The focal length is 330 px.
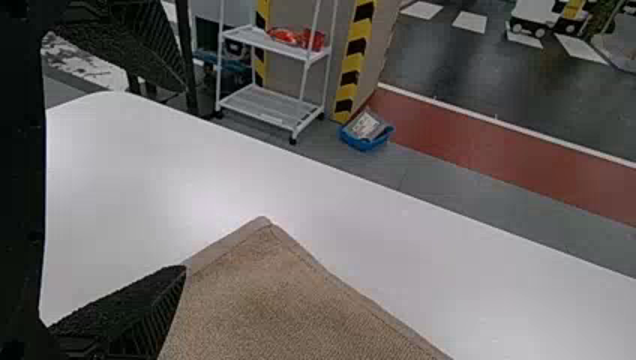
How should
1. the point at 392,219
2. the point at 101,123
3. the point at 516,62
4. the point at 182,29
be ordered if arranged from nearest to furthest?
the point at 392,219, the point at 101,123, the point at 182,29, the point at 516,62

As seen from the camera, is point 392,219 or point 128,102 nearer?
point 392,219

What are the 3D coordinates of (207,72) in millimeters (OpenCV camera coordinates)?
(-859, -825, 2519)

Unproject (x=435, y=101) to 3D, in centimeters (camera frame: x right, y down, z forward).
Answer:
(99.7, -65.7, 274.9)

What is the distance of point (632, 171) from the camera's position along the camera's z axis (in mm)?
2279

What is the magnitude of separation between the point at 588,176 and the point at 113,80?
10.842ft

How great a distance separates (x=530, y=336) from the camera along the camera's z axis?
0.828 feet

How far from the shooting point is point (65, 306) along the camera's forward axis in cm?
21.8

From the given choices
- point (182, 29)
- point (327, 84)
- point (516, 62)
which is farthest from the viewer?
point (516, 62)

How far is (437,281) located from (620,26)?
9.456m

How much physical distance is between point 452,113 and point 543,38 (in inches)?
198.18

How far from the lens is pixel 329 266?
277 millimetres

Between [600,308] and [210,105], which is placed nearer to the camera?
[600,308]

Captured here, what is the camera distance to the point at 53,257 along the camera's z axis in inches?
9.68

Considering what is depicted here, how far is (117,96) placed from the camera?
0.446 metres

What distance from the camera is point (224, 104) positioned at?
78.29 inches

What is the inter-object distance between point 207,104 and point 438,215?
6.692 ft

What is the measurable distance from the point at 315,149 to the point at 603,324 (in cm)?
165.2

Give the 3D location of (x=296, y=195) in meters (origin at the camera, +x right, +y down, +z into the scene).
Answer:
(-0.023, 0.018, 0.342)

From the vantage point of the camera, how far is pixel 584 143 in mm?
2543

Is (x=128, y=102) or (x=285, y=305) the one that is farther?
(x=128, y=102)

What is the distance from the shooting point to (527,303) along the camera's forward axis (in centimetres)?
27.6

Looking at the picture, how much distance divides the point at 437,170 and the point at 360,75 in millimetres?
760
